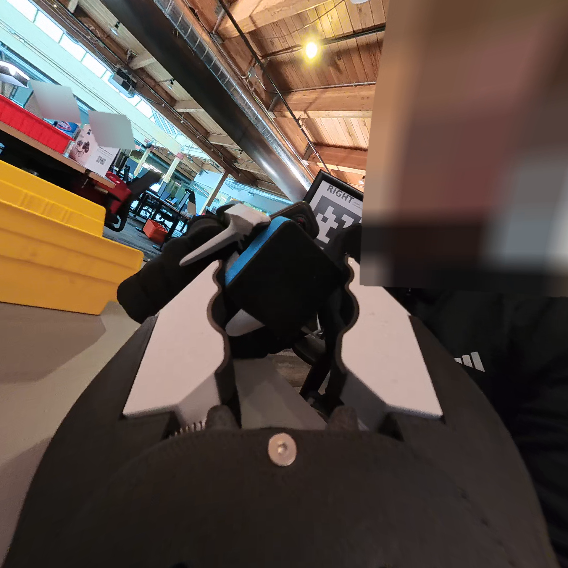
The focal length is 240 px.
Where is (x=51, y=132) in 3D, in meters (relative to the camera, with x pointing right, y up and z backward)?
(-1.166, 0.759, -1.197)

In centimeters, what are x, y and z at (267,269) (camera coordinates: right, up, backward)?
(-0.8, 0.7, -11.7)

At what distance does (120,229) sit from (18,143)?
39.57 inches

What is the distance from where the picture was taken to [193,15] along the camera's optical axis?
296.3 centimetres

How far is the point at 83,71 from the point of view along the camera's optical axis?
190.95 inches

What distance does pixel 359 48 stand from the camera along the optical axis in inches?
106.66

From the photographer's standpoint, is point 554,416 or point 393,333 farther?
point 554,416

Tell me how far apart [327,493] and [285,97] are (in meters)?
5.11

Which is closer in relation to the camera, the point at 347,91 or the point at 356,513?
the point at 356,513

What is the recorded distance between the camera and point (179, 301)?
97 mm

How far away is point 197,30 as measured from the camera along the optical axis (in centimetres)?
284.4

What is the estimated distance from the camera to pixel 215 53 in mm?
3052

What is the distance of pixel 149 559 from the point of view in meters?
0.04

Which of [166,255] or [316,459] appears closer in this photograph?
[316,459]

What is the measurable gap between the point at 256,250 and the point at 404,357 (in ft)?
0.25

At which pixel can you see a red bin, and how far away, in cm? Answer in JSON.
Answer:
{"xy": [27, 123], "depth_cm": 113.1}

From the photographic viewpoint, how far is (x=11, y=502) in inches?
4.86

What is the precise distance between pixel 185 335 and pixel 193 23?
4.24 metres
